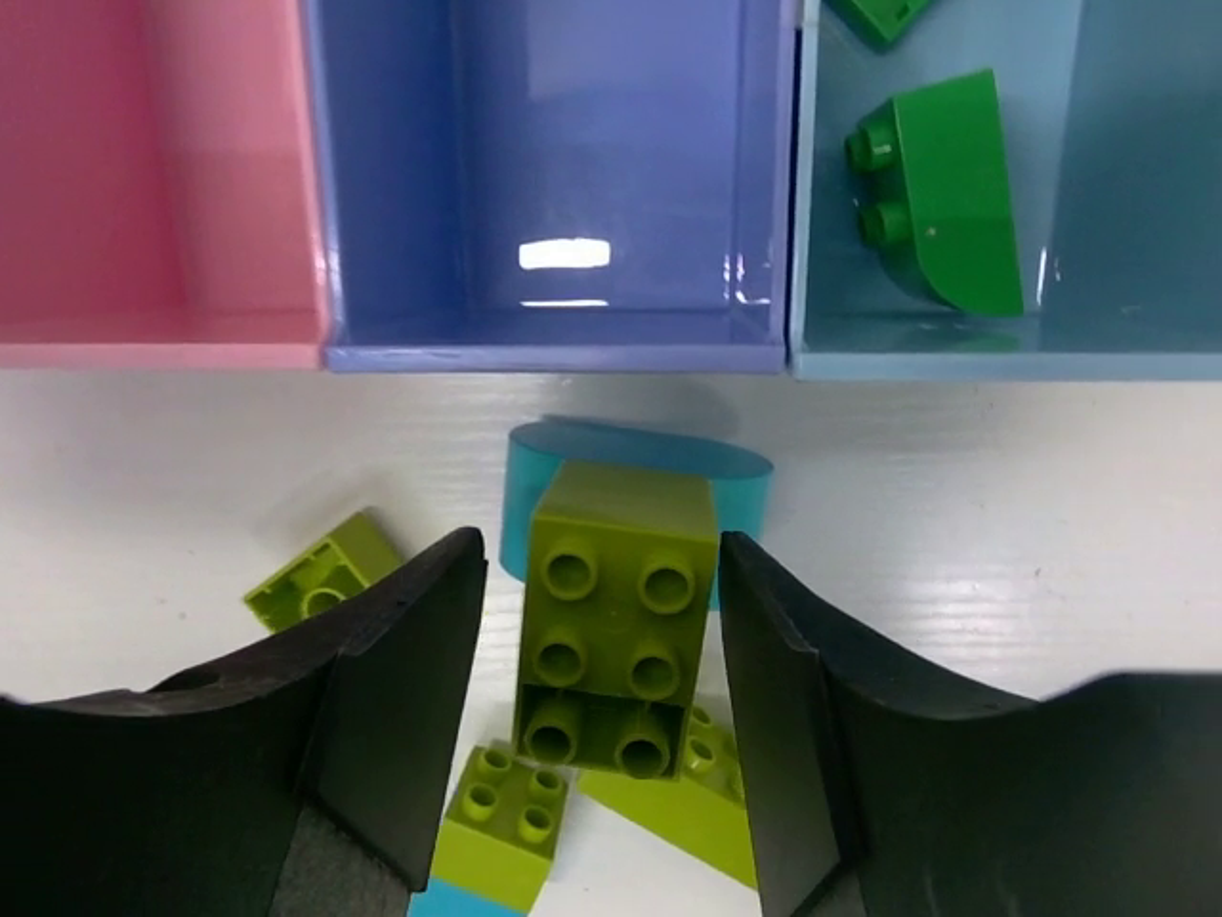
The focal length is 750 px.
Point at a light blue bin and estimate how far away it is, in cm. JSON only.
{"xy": [1110, 85], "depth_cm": 15.3}
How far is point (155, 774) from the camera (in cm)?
5.0
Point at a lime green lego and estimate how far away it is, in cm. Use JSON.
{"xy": [621, 564], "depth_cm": 12.4}
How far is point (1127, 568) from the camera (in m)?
0.197
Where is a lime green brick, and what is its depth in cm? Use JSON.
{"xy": [697, 812], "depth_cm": 18.8}
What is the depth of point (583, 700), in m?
0.133
